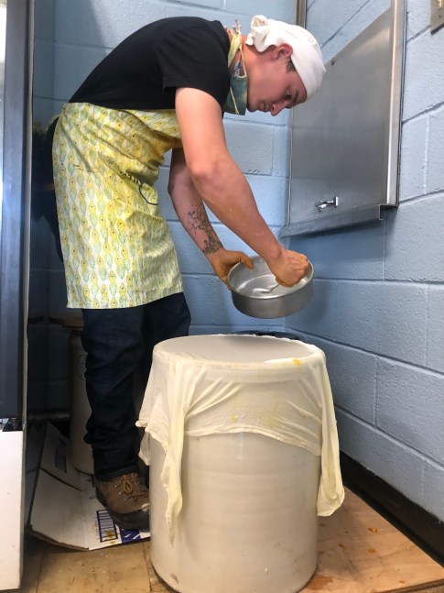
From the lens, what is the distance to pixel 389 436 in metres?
1.14

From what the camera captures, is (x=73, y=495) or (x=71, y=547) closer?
(x=71, y=547)

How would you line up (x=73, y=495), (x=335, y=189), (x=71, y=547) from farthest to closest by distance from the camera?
(x=335, y=189) → (x=73, y=495) → (x=71, y=547)

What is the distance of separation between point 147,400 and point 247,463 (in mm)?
236

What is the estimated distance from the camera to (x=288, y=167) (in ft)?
5.53

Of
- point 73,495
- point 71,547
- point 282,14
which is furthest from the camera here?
point 282,14

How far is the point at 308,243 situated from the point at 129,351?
0.80 m

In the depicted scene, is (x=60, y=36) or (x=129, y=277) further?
(x=60, y=36)

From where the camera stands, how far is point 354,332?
1.29m

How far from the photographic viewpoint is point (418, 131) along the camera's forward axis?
104cm

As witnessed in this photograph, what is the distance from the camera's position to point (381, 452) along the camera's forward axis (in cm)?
117

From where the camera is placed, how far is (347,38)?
1.35 m

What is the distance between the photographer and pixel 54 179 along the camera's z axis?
107 centimetres

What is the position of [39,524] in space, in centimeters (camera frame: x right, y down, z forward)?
(-39, 48, 95)

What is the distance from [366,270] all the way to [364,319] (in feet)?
0.44

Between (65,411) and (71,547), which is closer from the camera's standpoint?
(71,547)

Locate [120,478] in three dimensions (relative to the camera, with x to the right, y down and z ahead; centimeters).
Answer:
(-24, 43, 105)

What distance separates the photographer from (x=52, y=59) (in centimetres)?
144

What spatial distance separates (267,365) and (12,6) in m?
0.76

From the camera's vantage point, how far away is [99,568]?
0.90 m

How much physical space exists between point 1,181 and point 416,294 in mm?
909

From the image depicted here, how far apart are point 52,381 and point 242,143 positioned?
1.07 m

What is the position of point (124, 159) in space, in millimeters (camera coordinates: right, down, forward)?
(-226, -314, 1031)
